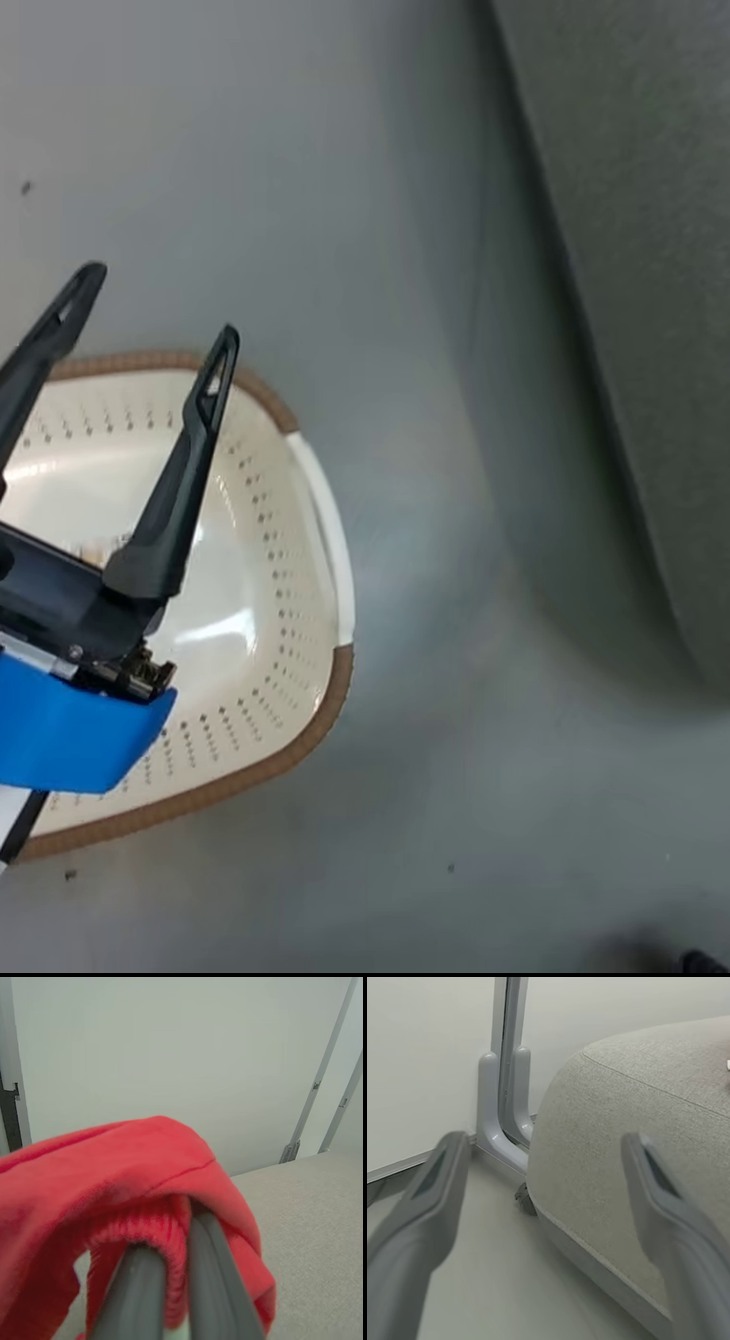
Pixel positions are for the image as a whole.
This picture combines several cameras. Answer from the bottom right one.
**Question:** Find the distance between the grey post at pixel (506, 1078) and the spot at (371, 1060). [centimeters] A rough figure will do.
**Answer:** Around 27 centimeters

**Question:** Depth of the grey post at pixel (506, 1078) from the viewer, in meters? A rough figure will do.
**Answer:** Around 0.75 meters

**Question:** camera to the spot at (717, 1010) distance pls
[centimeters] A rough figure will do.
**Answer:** Around 124 centimeters

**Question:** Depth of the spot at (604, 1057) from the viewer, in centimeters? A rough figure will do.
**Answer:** Around 45 centimeters

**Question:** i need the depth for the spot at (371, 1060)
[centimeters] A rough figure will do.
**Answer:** Around 55 centimeters

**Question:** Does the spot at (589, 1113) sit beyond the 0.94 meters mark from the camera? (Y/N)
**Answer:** N

